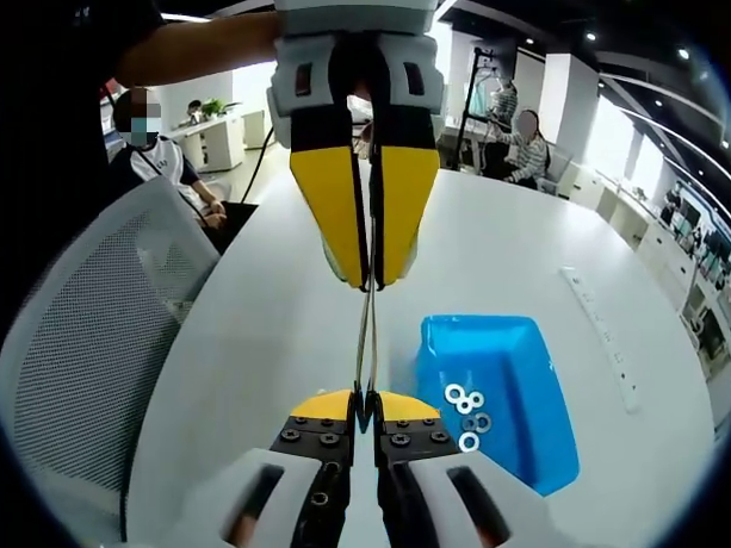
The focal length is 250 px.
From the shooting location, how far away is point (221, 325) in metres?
0.243

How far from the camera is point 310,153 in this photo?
0.075 metres

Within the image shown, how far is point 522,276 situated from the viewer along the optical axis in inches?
13.35

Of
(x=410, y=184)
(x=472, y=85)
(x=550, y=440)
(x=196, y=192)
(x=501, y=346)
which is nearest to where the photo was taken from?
(x=410, y=184)

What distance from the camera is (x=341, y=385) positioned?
20.8 centimetres

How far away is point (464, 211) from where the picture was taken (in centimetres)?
48.5

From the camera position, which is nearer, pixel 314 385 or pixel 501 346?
pixel 314 385

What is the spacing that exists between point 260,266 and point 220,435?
0.222 m

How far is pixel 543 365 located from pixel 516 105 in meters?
2.343

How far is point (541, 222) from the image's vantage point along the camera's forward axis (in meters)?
0.507

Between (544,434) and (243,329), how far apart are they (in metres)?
0.313

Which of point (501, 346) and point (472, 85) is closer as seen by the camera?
point (501, 346)

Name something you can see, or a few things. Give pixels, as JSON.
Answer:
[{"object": "grey mesh chair", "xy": [92, 344]}]

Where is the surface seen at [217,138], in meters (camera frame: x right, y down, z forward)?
(-1.921, -1.771, 2.527)

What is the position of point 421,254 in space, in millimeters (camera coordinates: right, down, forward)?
(81, -29, 360)

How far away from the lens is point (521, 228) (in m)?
0.464

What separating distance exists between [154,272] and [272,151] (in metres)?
3.907

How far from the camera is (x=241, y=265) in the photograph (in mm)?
320
